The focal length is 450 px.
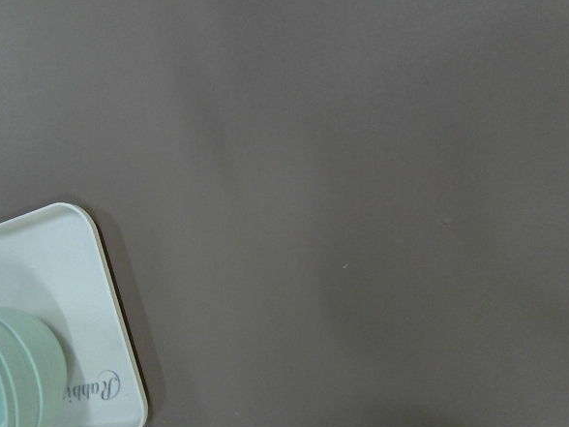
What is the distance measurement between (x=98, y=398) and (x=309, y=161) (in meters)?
0.295

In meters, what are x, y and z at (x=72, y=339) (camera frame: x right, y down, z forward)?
(-0.196, 0.116, 0.415)

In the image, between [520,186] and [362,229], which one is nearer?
[520,186]

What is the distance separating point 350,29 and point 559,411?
29.2 cm

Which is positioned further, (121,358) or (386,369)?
(121,358)

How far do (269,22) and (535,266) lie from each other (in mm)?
249

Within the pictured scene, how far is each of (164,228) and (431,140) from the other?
22.0cm

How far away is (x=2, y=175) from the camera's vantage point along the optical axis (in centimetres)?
42.5

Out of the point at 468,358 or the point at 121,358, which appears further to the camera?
the point at 121,358

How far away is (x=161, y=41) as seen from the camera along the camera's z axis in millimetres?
357

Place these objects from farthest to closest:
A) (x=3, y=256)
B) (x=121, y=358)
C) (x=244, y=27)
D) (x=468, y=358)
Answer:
(x=3, y=256) → (x=121, y=358) → (x=244, y=27) → (x=468, y=358)

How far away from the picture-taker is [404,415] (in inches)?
12.82

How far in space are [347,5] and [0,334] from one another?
361mm

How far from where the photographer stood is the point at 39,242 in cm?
41.7

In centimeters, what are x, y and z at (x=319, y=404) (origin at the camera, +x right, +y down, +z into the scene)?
(2.7, 14.7, 34.6)

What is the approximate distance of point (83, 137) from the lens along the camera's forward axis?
0.391 metres

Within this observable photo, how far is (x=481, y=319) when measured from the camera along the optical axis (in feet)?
0.989

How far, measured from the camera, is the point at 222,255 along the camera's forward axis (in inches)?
14.15

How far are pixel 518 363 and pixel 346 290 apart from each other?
0.402 ft

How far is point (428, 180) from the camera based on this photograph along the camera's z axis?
0.994 feet

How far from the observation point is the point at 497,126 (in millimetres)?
286

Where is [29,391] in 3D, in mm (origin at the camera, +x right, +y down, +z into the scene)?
(-200, 140, 352)

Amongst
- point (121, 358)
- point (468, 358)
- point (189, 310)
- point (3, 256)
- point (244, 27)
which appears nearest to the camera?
point (468, 358)
